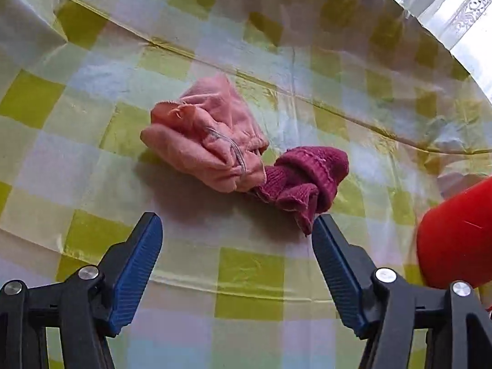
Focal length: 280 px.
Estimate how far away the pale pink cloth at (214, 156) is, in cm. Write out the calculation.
Physical size ≈ 7.9 cm
Edge pixels: (180, 98), (234, 191)
Size in the image = √((234 − 180)² + (191 − 98)²) = 108 px
Depth = focal length × physical size / size in the image = 280 × 7.9 / 108 = 20.5 cm
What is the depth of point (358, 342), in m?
0.20
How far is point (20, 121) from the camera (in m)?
0.19
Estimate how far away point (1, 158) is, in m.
0.17
